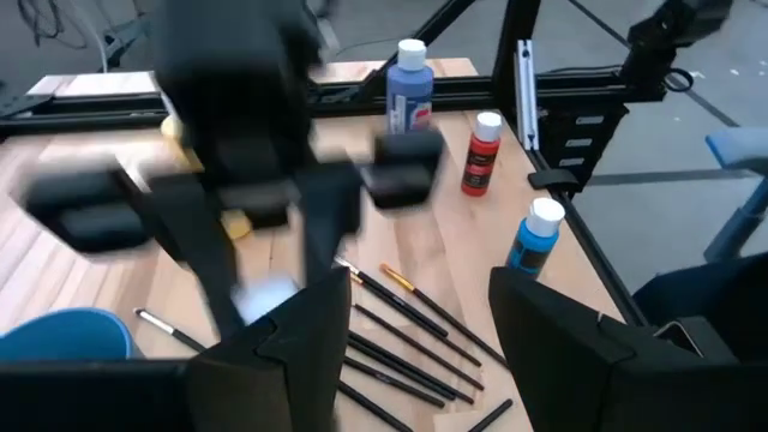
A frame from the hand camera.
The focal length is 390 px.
Since the blue cup won't move, the white cap near (547,211) must go to the left in the image to meet it.
Since the blue paint bottle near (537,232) won't move, the blue cup must go to the right in the image to meet it.
In this shot, the vertical image direction of the blue cup with respect to the white cap near (547,211) is down.
